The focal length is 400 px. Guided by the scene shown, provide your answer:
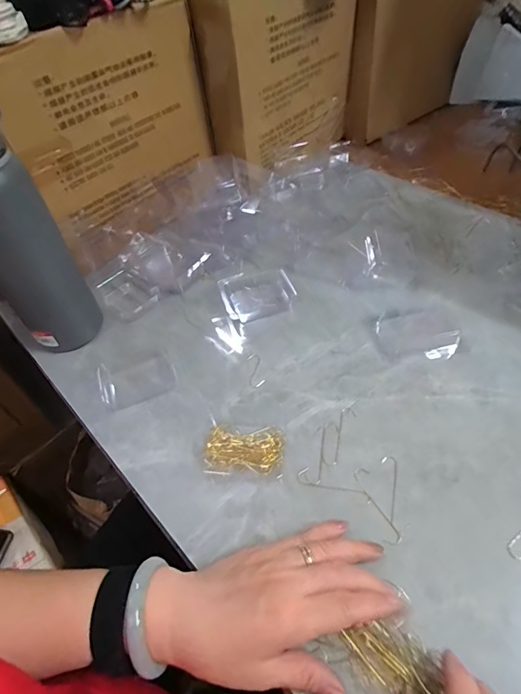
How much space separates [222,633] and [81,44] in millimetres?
571

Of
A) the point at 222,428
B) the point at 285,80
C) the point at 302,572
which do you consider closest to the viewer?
the point at 302,572

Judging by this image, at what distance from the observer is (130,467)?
38.8 centimetres

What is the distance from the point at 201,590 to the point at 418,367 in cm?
29.2

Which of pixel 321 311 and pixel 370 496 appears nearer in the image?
pixel 370 496

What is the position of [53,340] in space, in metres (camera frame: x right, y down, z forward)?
(-0.244, -0.008, 0.469)

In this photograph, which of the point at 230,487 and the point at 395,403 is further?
the point at 395,403

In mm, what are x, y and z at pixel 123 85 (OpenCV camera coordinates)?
(-172, -329, 488)

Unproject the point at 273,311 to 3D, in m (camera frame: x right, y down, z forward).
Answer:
(0.016, -0.045, 0.503)

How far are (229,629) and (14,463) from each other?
68.0 cm

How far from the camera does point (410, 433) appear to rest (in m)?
0.39

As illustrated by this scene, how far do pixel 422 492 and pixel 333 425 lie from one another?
94mm

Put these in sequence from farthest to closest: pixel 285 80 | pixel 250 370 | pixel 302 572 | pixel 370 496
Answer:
1. pixel 285 80
2. pixel 250 370
3. pixel 370 496
4. pixel 302 572

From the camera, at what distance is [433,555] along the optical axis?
32.3 cm

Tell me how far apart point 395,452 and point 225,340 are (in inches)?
8.67

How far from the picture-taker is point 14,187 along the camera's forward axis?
1.165 ft

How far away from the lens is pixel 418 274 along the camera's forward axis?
51.7 cm

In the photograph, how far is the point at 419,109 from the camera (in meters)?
0.82

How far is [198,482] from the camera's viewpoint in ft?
1.22

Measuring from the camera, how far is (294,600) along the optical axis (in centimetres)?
26.6

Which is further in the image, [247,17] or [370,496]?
[247,17]

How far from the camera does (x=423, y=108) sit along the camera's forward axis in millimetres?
822

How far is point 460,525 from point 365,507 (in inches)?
2.93
